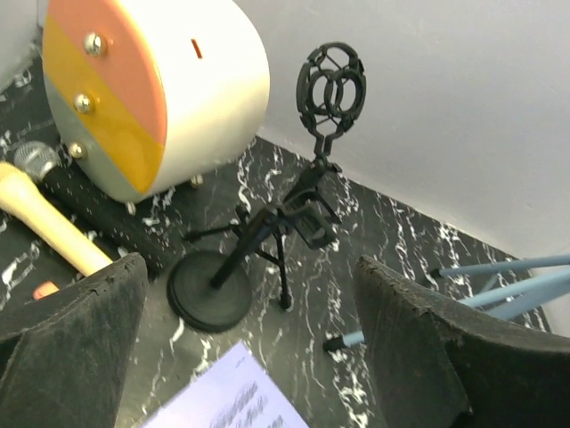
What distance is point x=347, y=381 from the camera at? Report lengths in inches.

20.8 inches

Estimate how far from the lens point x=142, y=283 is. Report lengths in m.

0.139 metres

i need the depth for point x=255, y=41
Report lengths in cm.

44.8 centimetres

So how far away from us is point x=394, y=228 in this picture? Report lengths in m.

0.786 metres

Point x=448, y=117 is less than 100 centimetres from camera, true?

yes

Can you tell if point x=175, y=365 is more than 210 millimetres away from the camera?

yes

